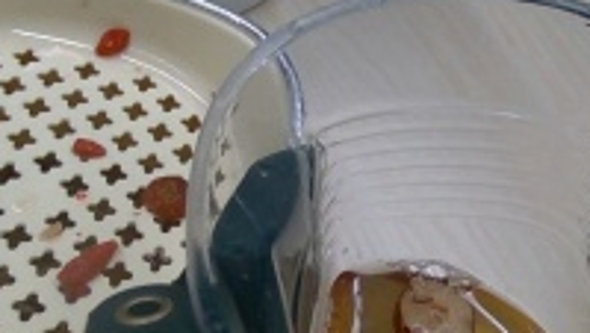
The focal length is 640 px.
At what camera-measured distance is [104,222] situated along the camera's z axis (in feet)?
0.644

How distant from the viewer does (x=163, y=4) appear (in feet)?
0.724

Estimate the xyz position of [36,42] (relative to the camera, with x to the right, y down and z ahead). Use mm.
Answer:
(-83, -41, 226)

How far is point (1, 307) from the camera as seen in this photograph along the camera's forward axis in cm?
17.9

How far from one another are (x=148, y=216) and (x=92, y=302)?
0.029 m

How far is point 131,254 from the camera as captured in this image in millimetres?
192

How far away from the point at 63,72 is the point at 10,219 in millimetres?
55

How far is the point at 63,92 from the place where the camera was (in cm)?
21.9

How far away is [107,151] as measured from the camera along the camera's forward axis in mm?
210

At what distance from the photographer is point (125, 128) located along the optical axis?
0.707ft

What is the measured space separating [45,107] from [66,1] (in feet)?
0.118

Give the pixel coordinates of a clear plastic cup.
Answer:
(494, 243)

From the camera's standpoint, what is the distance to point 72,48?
0.748 feet

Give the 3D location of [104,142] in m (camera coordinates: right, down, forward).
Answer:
(-0.058, -0.007, 0.211)
